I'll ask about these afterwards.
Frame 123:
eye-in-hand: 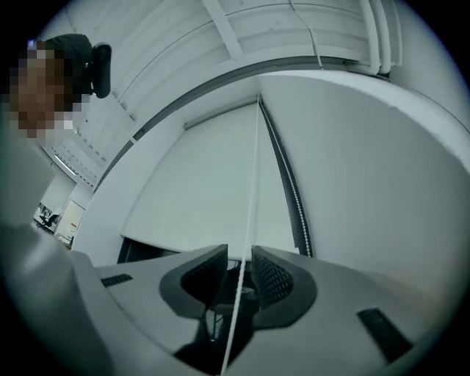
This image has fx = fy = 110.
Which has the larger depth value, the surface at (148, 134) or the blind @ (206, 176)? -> the surface at (148, 134)
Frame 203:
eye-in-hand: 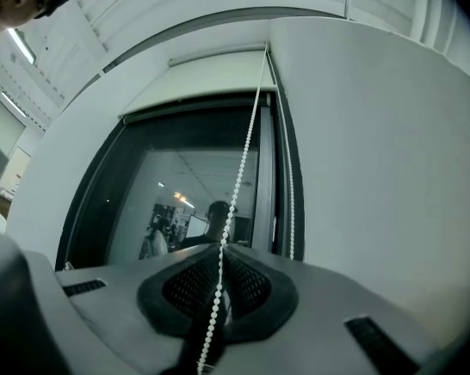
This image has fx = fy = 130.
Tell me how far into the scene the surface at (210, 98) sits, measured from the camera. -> approx. 16.0 inches
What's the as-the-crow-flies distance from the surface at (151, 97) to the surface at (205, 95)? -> approx. 12.4 inches
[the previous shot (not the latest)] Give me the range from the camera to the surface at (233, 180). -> approx. 13.5 inches
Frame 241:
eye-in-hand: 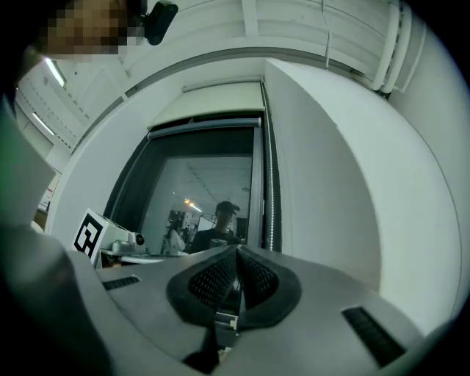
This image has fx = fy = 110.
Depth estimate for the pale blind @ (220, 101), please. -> approx. 22.8 inches
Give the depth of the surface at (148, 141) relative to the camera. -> approx. 22.2 inches
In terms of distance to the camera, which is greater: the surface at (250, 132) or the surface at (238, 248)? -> the surface at (250, 132)
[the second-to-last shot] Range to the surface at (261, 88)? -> approx. 14.8 inches
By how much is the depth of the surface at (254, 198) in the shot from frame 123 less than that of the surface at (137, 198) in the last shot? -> 4.7 inches
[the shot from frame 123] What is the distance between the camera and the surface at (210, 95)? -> approx. 29.1 inches
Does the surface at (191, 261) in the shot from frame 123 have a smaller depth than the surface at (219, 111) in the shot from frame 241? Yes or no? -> yes
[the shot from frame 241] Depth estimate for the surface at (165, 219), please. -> approx. 13.8 inches
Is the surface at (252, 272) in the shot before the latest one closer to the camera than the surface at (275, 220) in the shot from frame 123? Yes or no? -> yes
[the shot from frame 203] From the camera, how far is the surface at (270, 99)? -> approx. 15.3 inches
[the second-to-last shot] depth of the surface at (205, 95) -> approx. 15.8 inches
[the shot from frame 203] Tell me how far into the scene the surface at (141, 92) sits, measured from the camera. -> approx. 20.3 inches
